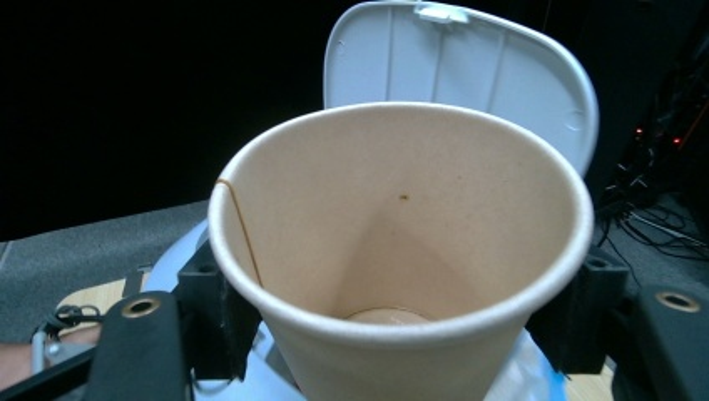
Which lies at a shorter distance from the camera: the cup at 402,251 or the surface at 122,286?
cup at 402,251
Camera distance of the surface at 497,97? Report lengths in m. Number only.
0.172
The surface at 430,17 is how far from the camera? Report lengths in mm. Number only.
174
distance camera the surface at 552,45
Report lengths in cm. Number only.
14.6
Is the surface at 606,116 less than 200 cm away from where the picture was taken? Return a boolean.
True
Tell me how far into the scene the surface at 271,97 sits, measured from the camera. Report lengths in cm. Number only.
129.6
